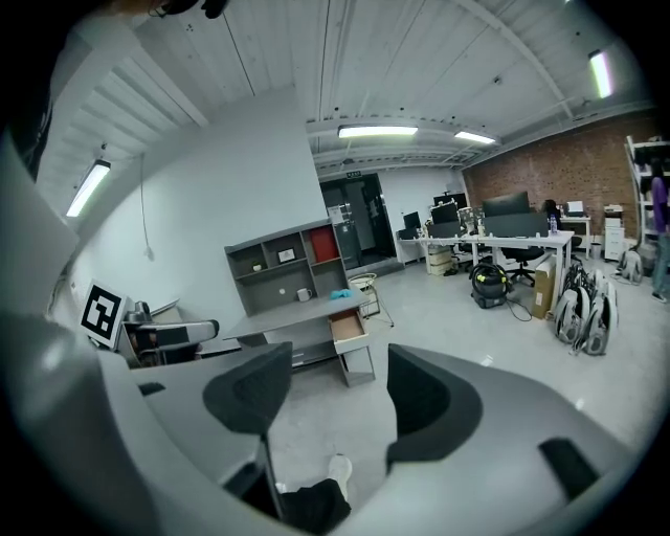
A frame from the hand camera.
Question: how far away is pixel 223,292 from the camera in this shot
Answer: 4.2 feet.

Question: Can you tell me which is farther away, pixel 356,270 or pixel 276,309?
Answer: Pixel 356,270.

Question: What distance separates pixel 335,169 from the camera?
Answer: 11.3 feet.

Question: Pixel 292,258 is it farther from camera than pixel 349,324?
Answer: Yes.

